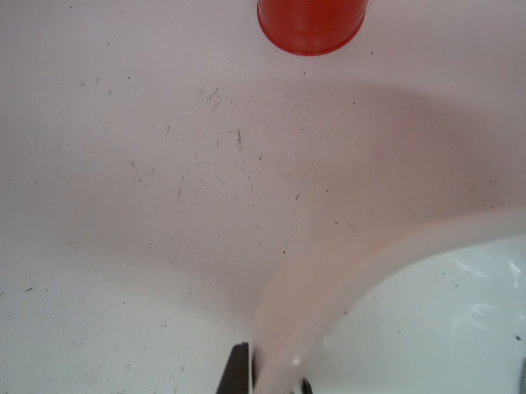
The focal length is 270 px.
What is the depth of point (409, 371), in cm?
15.5
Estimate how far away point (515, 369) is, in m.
0.150
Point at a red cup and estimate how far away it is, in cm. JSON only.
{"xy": [310, 7], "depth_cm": 18.8}
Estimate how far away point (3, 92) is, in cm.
24.0
